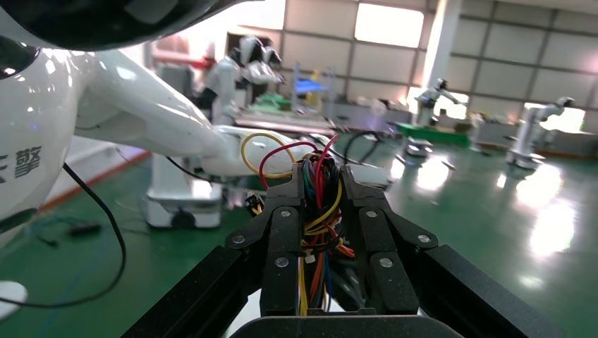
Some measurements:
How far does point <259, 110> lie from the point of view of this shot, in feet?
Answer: 13.4 ft
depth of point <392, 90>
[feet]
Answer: 27.5 ft
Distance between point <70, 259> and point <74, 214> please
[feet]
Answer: 2.4 ft
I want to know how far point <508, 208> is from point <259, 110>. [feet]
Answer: 11.7 ft
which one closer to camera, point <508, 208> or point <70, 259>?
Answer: Point <70, 259>
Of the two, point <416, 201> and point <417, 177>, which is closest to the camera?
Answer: Point <416, 201>
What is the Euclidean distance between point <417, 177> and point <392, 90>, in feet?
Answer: 13.9 ft
